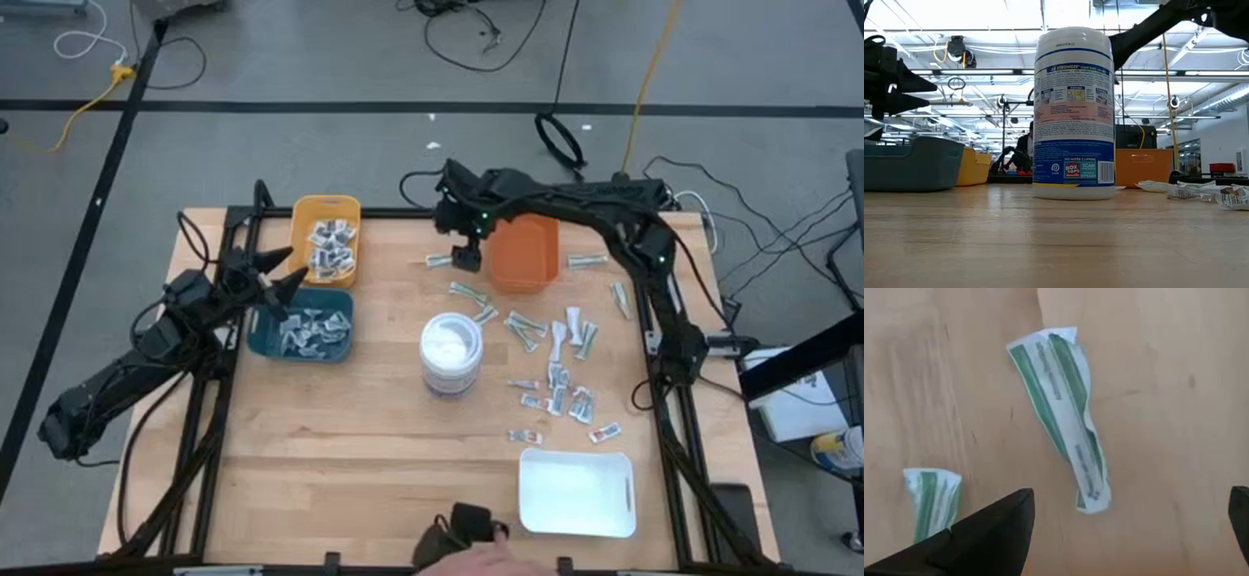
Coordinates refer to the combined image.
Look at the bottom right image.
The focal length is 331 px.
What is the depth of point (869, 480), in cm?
15.3
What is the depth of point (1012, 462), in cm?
15.7
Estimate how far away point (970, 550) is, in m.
0.065
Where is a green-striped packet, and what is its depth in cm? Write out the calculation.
Location: (1067, 411)
Opposite edges: (1038, 331), (1112, 498)
Apparent span = √((1112 − 1038)² + (498 − 331)²) = 183 px
True span ≈ 8.7 cm
Depth = focal length × true span ÷ apparent span = 331 × 8.7 ÷ 183 = 15.7 cm
